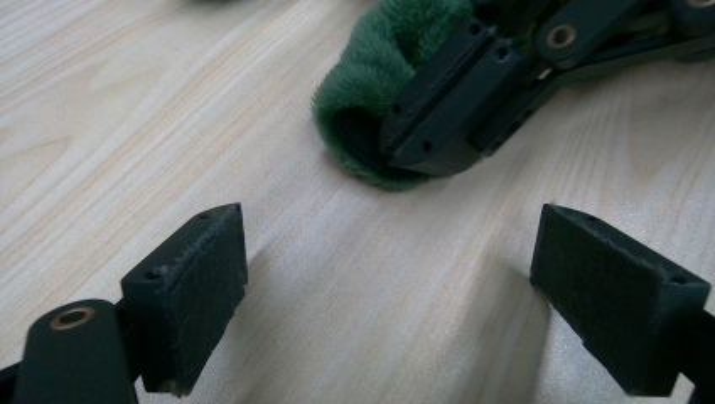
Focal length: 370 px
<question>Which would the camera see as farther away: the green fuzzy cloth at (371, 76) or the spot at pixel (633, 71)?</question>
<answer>the spot at pixel (633, 71)</answer>
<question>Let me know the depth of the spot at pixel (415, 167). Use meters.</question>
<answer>0.098 m</answer>
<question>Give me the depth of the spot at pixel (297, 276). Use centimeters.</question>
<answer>10.3 cm</answer>
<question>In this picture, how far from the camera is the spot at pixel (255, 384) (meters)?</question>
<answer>0.091 m</answer>
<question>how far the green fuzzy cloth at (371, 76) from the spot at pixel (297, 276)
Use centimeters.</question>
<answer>5.8 cm</answer>
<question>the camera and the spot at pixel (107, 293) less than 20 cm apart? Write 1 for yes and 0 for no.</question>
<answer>1</answer>
